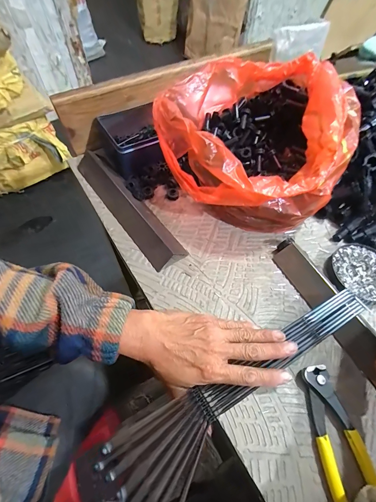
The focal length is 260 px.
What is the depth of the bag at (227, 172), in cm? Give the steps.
Opposite edges: (153, 126), (360, 126)
Actual span ~ 30.9 cm
Span in the image = 360 - 153 = 207 px
Distance = focal length * actual span / span in the image = 260 * 30.9 / 207 = 38.8 cm
